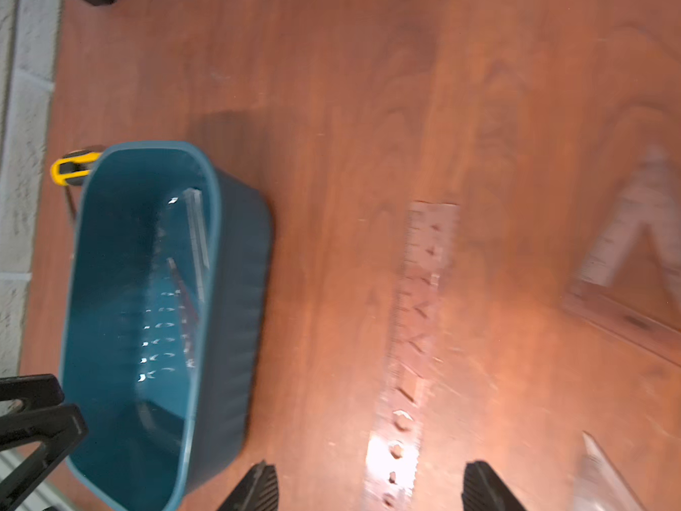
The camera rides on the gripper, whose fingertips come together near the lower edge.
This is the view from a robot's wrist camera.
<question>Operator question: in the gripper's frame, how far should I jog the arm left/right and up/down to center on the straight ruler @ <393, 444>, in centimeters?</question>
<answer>1.0cm right, 9.3cm down.</answer>
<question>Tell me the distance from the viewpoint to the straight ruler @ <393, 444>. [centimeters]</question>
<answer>22.1cm.</answer>
